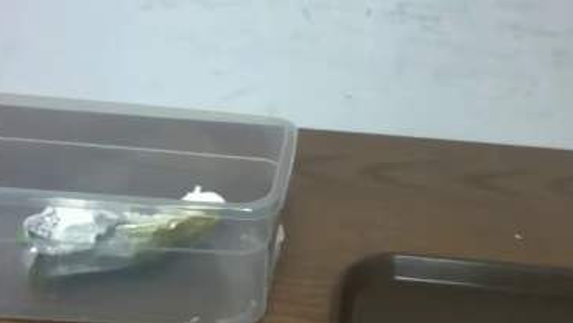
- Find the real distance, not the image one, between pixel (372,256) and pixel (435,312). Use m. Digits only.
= 0.066
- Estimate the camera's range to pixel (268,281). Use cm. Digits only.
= 33.5
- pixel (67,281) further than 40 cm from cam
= No
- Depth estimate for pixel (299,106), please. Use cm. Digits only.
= 61.7
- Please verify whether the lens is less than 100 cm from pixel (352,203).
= Yes
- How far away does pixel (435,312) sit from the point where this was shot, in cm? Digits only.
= 33.7
